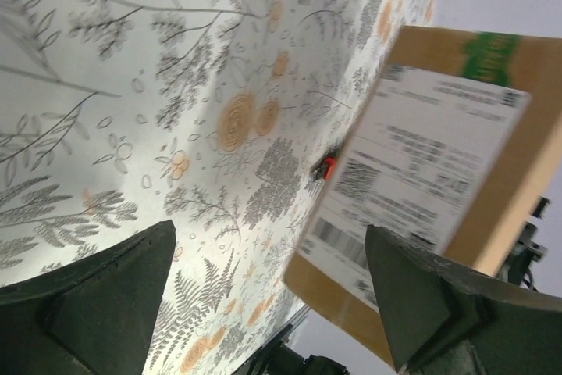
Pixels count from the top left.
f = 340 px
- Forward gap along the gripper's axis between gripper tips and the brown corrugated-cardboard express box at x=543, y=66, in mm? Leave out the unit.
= 61
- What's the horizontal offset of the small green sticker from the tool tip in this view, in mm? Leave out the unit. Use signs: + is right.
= 108
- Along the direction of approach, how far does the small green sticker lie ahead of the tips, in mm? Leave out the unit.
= 78
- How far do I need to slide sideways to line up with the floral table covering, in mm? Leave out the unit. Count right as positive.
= -57
